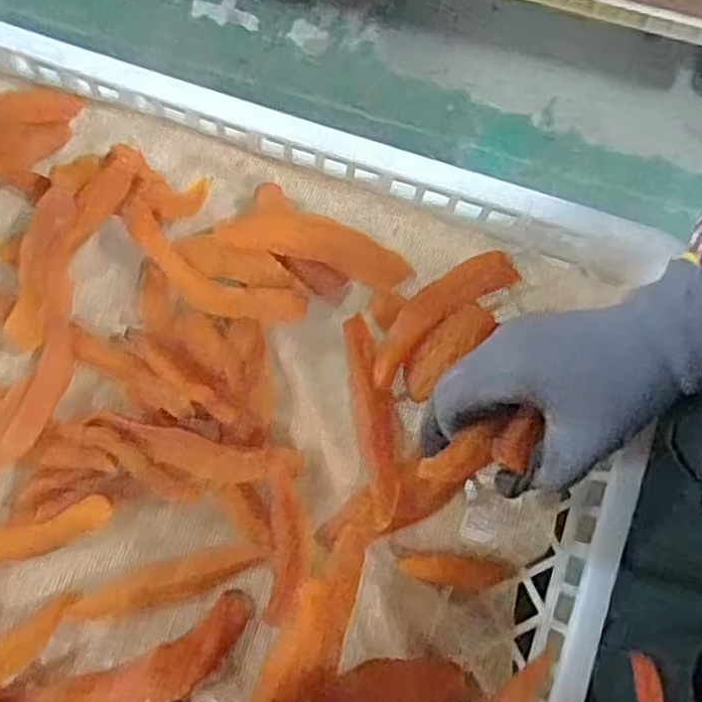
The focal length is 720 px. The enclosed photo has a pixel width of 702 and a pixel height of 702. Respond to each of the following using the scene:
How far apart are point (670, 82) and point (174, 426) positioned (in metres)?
1.275

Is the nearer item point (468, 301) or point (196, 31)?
point (468, 301)

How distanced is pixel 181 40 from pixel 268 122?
95.9 cm

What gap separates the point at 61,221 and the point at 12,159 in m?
0.077

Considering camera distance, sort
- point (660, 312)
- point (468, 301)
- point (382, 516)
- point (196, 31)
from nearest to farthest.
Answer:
point (660, 312) → point (382, 516) → point (468, 301) → point (196, 31)

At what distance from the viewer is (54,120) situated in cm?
48.2

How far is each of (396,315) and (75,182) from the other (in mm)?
226

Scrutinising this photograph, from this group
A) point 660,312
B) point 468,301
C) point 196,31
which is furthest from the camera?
point 196,31

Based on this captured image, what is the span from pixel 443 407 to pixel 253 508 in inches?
5.90

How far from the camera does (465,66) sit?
4.535 ft

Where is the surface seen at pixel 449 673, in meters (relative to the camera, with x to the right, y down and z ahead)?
(0.058, 0.191, 0.432)

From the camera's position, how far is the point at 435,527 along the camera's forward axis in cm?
43.8

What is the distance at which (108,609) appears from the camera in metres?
0.425

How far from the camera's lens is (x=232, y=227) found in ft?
1.489

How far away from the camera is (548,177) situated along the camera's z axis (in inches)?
52.91

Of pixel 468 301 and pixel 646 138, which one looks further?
pixel 646 138

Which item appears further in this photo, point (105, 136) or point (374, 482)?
point (105, 136)

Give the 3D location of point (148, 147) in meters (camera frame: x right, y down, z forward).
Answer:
(-0.139, -0.139, 0.484)

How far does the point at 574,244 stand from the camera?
484 millimetres

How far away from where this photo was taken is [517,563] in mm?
454

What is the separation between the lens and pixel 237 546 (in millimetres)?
449

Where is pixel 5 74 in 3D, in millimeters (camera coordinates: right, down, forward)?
(-240, -193, 487)
